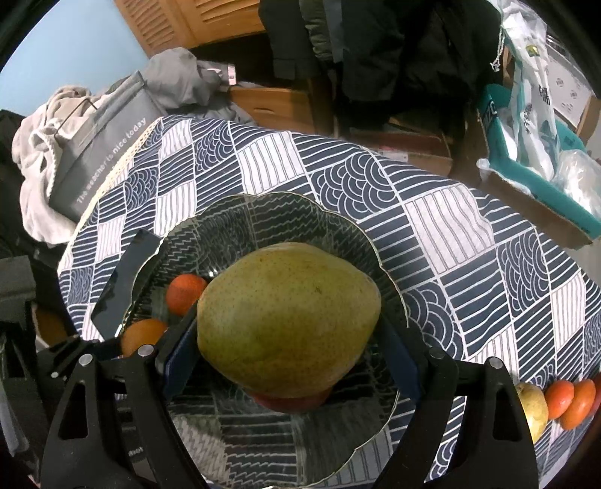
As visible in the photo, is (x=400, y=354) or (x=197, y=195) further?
(x=197, y=195)

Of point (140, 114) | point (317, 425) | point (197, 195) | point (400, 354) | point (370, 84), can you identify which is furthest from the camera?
point (140, 114)

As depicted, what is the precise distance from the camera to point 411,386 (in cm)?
6.0

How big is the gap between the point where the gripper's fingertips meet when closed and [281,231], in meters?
0.106

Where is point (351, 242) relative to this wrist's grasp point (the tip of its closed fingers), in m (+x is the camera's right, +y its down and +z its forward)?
(0.045, -0.037, 0.044)

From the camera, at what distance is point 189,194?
285mm

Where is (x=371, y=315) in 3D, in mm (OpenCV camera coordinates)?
(33, 29, 86)

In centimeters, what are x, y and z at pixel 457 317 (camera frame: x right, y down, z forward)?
(12.4, 5.5, 13.3)

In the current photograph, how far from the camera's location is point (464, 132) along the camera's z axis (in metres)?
0.374

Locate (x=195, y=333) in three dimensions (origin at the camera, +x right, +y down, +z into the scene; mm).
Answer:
(-41, 38, 88)

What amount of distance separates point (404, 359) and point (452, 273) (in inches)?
4.80

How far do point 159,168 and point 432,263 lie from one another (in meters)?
0.390

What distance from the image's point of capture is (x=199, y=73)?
508 millimetres

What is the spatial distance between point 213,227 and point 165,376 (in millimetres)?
207

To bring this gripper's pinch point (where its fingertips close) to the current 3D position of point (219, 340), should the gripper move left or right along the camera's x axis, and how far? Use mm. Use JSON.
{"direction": "left", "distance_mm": 28}

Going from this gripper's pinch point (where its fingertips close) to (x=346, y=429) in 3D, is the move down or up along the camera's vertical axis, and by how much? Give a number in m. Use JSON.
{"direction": "down", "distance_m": 0.099}

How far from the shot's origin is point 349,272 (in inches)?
3.57

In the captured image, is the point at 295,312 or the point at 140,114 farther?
the point at 140,114

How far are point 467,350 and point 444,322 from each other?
0.103 ft

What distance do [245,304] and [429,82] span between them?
508mm

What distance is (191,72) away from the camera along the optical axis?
1.606ft

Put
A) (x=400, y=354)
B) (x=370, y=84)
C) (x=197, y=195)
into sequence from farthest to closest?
(x=370, y=84), (x=197, y=195), (x=400, y=354)

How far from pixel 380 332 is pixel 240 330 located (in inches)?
2.34

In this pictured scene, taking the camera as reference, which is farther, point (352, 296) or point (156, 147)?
point (156, 147)

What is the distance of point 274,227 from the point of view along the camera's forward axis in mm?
228

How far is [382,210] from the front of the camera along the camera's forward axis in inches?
7.62

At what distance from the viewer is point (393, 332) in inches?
3.15
